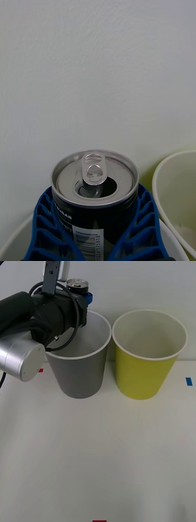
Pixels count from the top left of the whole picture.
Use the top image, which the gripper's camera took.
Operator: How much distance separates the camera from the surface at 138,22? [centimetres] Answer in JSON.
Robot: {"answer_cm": 17.7}
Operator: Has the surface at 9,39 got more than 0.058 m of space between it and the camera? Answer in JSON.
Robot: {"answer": true}
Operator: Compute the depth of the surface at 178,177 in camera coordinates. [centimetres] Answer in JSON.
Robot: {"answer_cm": 31.3}
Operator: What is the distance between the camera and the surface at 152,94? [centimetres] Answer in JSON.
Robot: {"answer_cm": 22.3}
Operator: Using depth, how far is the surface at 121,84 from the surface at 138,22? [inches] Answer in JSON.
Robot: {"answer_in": 2.7}
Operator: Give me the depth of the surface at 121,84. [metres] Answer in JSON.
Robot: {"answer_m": 0.198}
